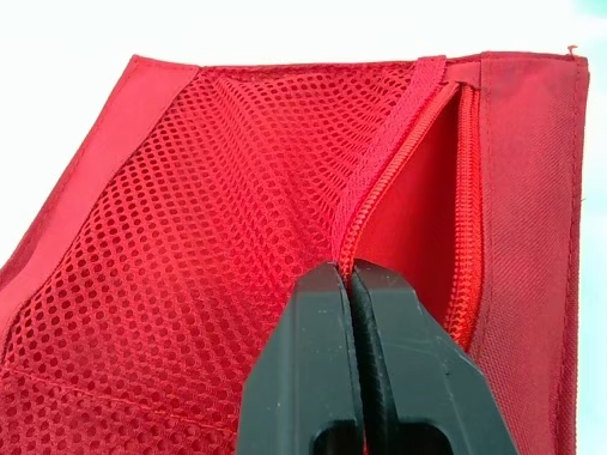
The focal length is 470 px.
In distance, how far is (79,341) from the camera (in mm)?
130

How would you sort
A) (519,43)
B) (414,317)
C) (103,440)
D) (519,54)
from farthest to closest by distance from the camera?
1. (519,43)
2. (519,54)
3. (103,440)
4. (414,317)

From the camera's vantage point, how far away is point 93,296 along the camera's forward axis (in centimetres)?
14.0

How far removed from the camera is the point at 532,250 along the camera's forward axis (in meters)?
0.12

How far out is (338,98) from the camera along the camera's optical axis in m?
0.17

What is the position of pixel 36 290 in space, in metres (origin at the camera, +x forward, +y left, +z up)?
(0.145, 0.084, -0.020)

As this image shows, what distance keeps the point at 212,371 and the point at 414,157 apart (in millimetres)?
78

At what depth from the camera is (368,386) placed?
65 millimetres

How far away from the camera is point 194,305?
13.1 cm

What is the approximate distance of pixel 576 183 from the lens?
0.13 m

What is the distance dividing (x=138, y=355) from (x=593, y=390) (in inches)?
4.60

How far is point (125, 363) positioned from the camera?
0.410ft

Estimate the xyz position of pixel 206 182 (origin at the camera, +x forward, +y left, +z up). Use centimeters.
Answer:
(16.1, 3.3, 1.5)

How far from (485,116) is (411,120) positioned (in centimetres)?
2.3

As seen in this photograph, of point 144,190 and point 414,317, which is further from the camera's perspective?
point 144,190

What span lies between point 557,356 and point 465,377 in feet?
0.22

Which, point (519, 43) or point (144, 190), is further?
point (519, 43)
